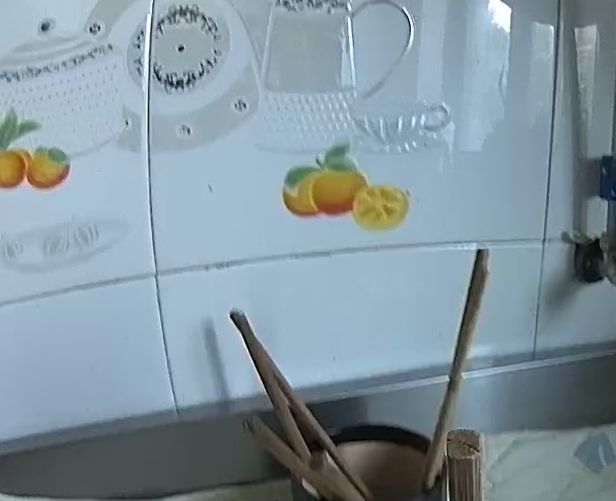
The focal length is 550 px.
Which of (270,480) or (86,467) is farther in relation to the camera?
(270,480)

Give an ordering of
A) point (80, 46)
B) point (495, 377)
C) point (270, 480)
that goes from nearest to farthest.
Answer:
point (80, 46) → point (270, 480) → point (495, 377)

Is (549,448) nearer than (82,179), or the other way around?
(82,179)

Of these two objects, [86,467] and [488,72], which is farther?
[488,72]

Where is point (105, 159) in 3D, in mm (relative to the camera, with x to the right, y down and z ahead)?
(-152, -73, 389)

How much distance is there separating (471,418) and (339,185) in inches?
9.21

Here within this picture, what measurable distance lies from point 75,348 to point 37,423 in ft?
0.246

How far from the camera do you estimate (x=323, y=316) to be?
0.445m

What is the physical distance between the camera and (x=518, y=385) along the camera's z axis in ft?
1.515

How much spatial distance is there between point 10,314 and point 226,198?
0.192 meters

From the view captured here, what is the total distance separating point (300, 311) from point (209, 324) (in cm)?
7.4

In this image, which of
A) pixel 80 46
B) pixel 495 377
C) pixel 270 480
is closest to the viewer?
pixel 80 46

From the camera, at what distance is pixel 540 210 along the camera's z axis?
0.466 meters

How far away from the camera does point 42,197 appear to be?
0.383 m

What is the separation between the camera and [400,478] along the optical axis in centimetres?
37.0

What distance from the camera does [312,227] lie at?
1.411ft

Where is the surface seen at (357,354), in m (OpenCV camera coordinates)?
(0.042, 0.087, 0.457)

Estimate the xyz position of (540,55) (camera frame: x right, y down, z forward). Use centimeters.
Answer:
(18.7, -18.2, 43.7)

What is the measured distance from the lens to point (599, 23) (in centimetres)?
44.0

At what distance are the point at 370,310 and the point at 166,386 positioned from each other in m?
0.179

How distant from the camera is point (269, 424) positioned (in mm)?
417

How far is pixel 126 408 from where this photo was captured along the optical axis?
0.424 m

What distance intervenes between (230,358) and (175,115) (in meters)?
0.193
